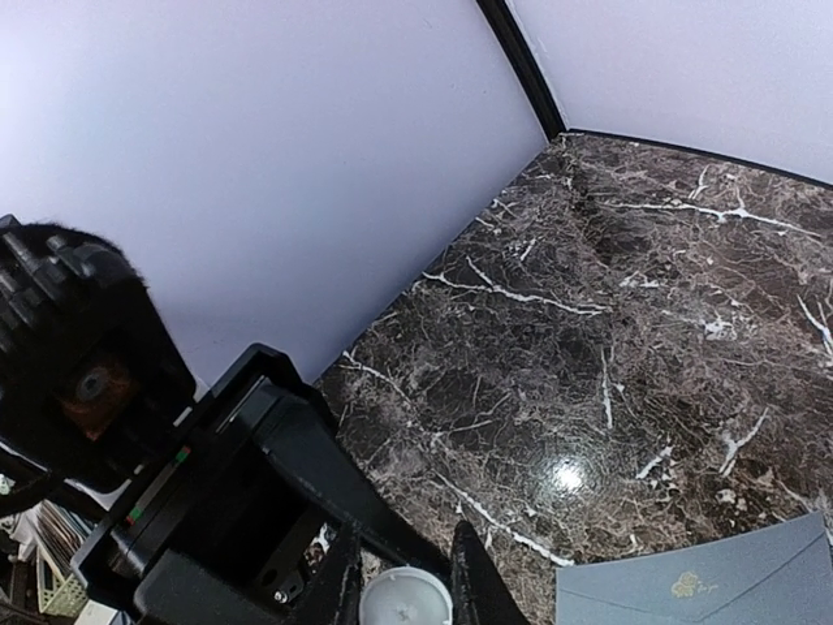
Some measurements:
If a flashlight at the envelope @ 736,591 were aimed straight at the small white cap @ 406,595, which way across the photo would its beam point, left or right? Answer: Left
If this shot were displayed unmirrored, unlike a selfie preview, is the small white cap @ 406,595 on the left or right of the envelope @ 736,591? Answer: Left
